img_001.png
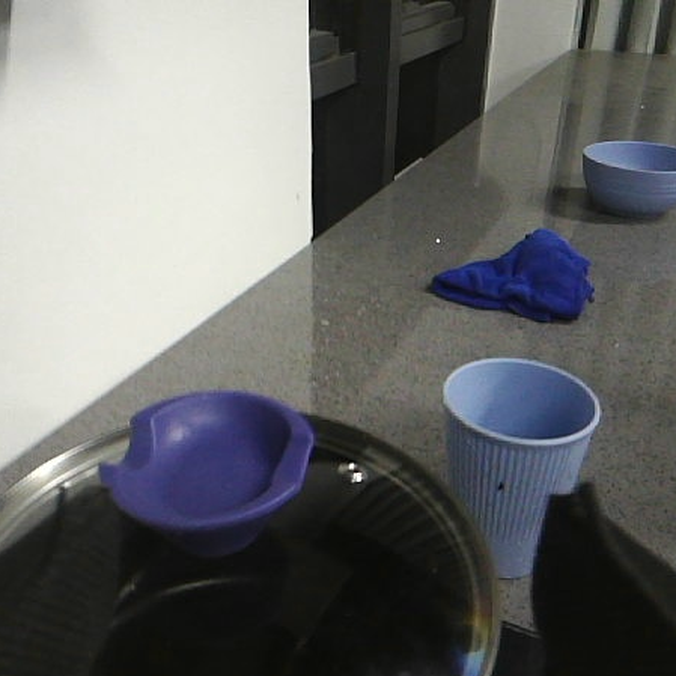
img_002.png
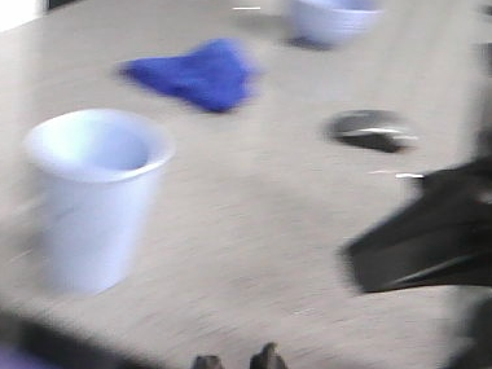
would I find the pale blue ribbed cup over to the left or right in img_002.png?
Left

